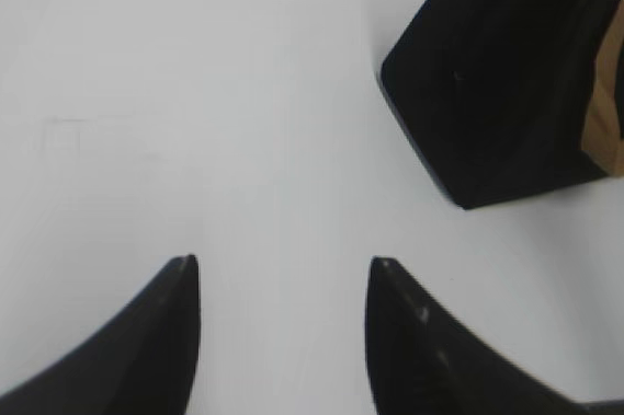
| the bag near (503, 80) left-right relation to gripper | Right. |
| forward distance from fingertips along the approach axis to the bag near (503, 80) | 10.3 inches. |
